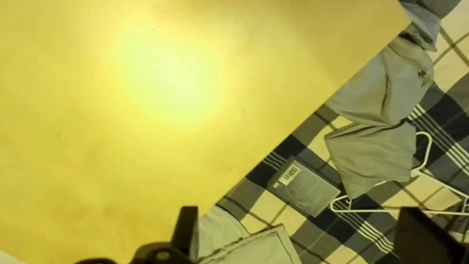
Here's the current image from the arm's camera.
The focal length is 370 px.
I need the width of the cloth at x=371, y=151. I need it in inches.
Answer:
8 in
